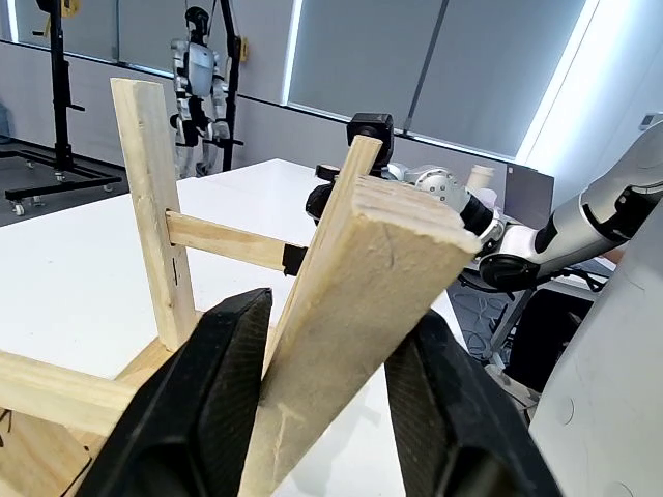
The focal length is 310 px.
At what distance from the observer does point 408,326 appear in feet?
0.227

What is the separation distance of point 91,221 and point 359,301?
625 millimetres

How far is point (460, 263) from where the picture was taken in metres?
0.061

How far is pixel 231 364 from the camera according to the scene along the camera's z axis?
0.064 meters

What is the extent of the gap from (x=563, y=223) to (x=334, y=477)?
0.358 m

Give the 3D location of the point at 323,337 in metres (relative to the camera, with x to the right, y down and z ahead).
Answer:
(-0.002, 0.015, 0.072)

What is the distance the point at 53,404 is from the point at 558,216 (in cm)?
46.9

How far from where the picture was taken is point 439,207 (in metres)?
0.075

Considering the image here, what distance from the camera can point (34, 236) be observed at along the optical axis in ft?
1.474

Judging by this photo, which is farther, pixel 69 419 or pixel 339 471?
pixel 339 471

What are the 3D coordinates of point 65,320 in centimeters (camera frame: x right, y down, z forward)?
(-27.8, 5.1, 32.9)

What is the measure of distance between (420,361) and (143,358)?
313 mm

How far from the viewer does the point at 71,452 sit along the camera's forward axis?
207mm

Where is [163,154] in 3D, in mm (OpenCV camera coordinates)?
(-119, -82, 223)

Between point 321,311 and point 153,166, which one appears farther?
point 153,166

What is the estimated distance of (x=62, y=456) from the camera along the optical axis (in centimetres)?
20.3

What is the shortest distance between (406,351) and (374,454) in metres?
0.249

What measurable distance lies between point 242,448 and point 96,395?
105mm

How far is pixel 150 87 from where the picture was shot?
200mm

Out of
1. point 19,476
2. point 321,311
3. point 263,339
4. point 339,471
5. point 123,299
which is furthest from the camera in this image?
point 123,299

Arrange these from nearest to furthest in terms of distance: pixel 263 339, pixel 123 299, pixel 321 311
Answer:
pixel 321 311, pixel 263 339, pixel 123 299

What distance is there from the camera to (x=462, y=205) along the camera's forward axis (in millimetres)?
392

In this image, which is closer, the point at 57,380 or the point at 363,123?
the point at 57,380
